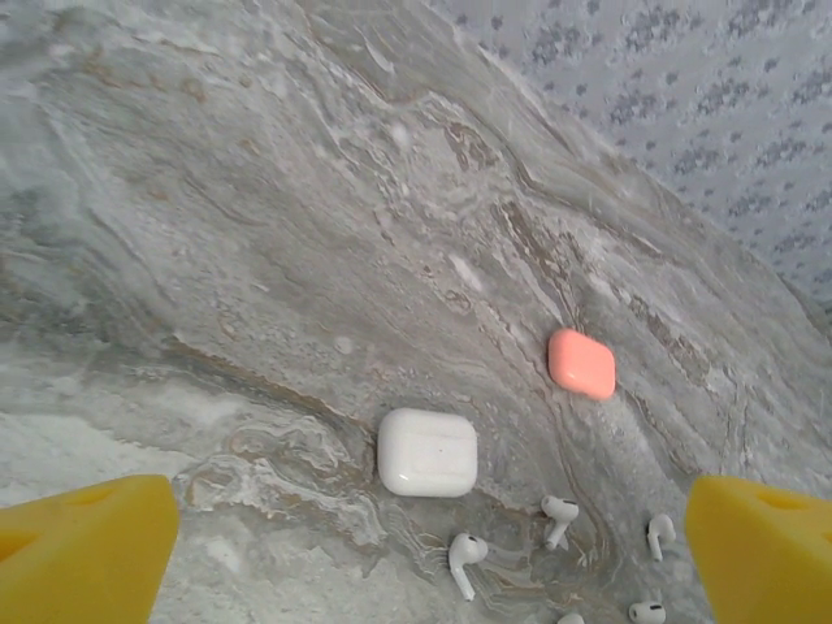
Moving forward 6 in along where it's aimed, does the hand stay short of the coral case near (x=580, y=364)? Reply YES or NO. Answer: YES.
Where in the image do you see a lone white case, and how far from the camera (in inches)? Answer: (x=427, y=451), 10.3 in
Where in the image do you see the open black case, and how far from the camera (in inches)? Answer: No open black case visible.
